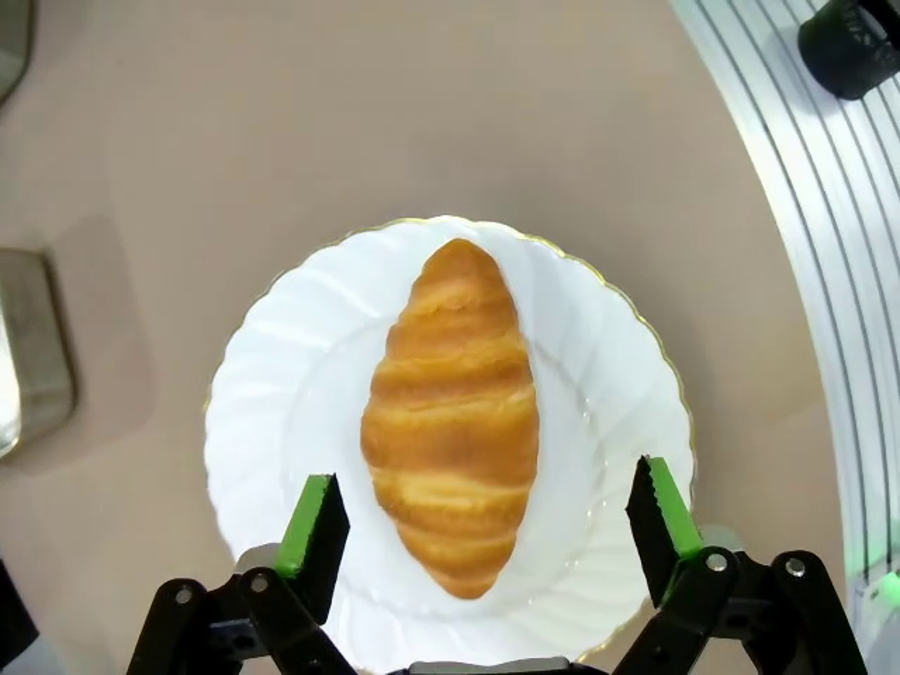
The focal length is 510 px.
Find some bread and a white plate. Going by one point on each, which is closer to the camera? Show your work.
Bread: pixel (452, 422), depth: about 17.1 cm
White plate: pixel (619, 366), depth: about 19.8 cm
Compare the depths: 17.1 < 19.8
Answer: bread
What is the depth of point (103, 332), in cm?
24.7
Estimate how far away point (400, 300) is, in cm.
21.0
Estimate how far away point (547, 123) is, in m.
0.209
